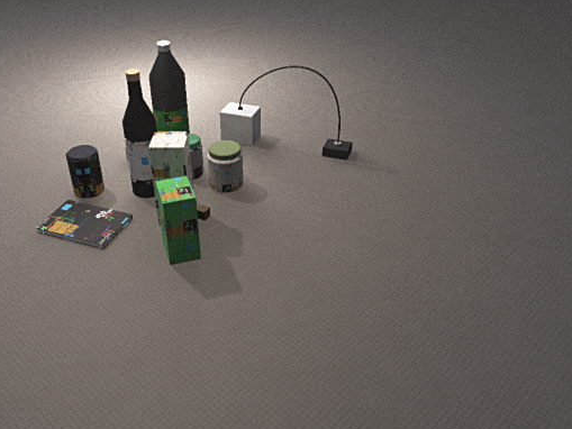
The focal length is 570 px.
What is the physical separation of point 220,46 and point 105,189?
1.055 metres

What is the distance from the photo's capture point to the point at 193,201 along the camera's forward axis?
1072mm

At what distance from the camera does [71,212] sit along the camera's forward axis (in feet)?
4.121

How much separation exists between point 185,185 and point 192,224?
76 millimetres

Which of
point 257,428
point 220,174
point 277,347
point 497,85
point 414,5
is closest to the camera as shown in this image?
point 257,428

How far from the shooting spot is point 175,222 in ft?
3.557

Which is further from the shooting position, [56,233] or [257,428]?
[56,233]

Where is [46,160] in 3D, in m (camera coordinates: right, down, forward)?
(-0.643, -0.147, 1.474)

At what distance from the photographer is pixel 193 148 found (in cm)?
135.7

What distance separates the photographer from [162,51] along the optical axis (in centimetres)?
130.6

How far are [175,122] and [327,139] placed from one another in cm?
40.5

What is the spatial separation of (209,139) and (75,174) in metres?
0.418

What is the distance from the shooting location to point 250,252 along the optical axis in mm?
1179

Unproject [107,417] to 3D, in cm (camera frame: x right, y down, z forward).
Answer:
(-27.1, 30.7, 84.6)

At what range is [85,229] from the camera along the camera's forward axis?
1.206 metres

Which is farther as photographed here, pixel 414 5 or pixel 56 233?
pixel 414 5

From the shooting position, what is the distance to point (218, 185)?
1.344 m
